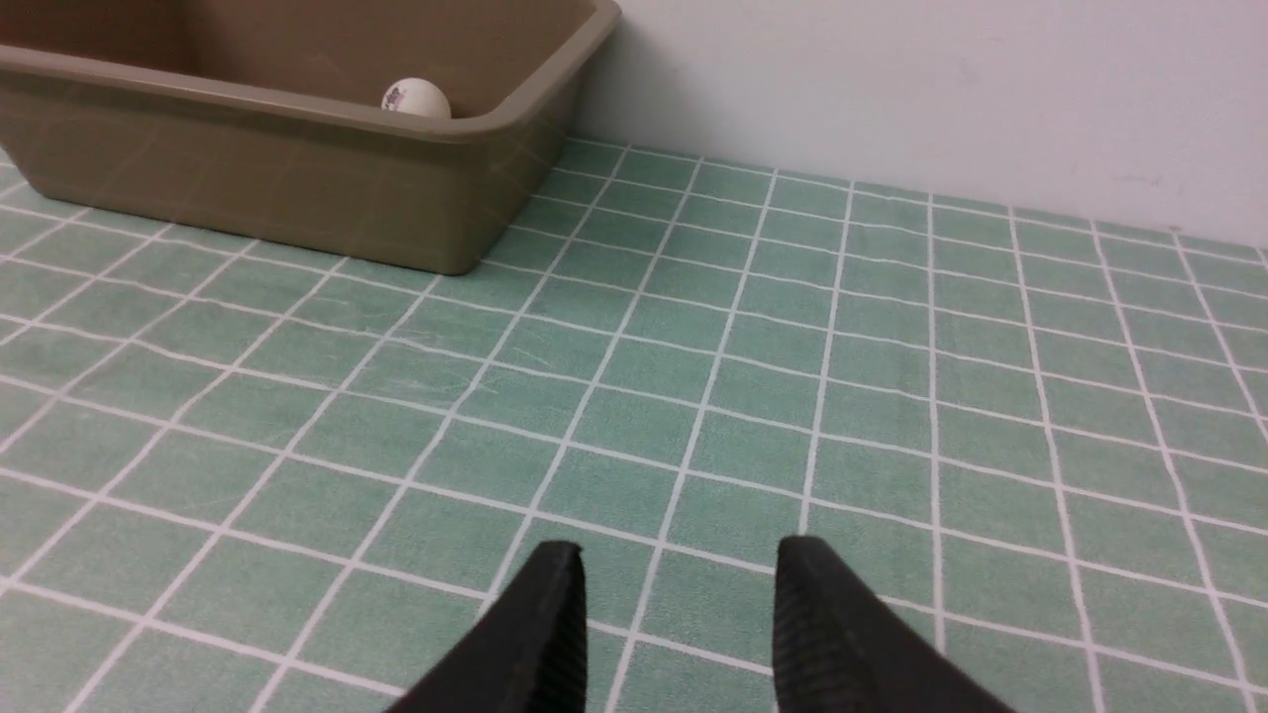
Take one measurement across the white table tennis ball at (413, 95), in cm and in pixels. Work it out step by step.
Real size ≈ 3.6 cm
Edge pixels: (387, 91), (448, 102)
Size in pixels = √((448 - 387)² + (102 - 91)²) = 62 px
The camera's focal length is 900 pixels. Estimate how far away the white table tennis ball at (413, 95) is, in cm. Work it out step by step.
Distance from the camera = focal length · real size / size in pixels = 900 · 3.6 / 62 = 52.3 cm
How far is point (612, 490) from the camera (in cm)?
33.4
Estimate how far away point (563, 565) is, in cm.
10.5
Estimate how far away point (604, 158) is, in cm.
57.5
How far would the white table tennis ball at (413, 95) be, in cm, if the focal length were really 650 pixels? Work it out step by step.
Distance from the camera = focal length · real size / size in pixels = 650 · 3.6 / 62 = 37.7 cm
